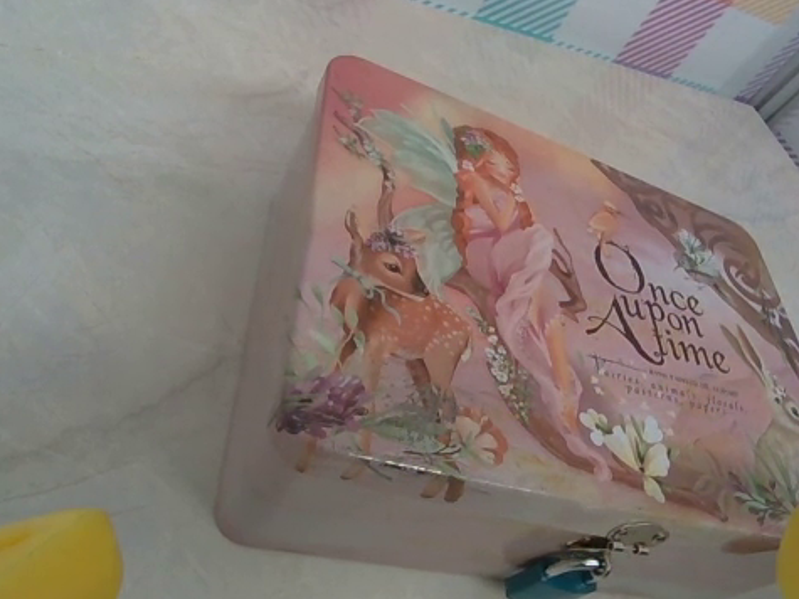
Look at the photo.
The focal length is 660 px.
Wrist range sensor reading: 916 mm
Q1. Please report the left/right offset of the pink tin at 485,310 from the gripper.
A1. right: 1.4 centimetres

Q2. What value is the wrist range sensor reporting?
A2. 916 mm

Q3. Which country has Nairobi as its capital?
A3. Kenya

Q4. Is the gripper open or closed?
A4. The gripper is open.

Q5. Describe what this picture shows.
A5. A pink box decorated with a fairy and a fawn sits on a pale marbled surface, with a small padlock on its front and yellow gripper tips at the edges of the view.

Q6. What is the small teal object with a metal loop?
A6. A padlock

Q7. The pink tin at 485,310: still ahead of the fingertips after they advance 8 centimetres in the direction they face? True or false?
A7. true

